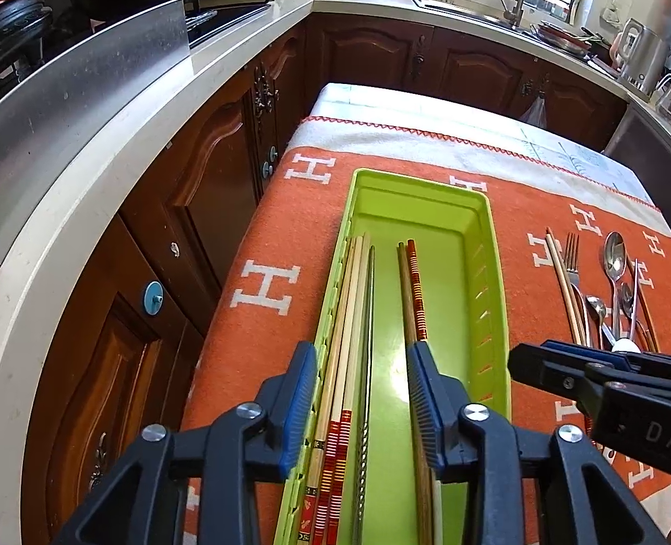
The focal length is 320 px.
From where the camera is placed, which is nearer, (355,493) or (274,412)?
(274,412)

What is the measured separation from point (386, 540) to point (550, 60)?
1.13 m

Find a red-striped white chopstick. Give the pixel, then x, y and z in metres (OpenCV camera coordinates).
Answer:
(418, 293), at (0.062, 0.016, 0.237)

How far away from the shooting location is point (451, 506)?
6.06 inches

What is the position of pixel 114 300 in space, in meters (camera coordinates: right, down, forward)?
(-0.200, 0.025, 0.240)

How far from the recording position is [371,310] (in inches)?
9.09

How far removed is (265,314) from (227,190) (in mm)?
320

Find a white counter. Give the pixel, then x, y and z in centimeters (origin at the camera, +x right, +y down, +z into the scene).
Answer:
[97, 167], at (-17.8, -7.7, 18.1)

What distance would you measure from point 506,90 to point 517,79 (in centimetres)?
5.6

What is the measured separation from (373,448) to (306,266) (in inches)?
5.71

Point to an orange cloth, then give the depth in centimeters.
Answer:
(265, 229), 27.4 centimeters

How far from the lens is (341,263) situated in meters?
0.22

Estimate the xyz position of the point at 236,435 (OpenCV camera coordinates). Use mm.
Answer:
(-25, 40, 69)

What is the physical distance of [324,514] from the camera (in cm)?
14.9

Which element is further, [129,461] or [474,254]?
[474,254]

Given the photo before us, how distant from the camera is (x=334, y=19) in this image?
0.69 meters

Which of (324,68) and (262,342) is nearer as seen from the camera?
(262,342)

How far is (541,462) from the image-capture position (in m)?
0.06

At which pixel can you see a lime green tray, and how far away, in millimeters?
[494,282], 206 millimeters

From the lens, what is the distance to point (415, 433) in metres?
0.18

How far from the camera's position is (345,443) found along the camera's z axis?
6.91 inches
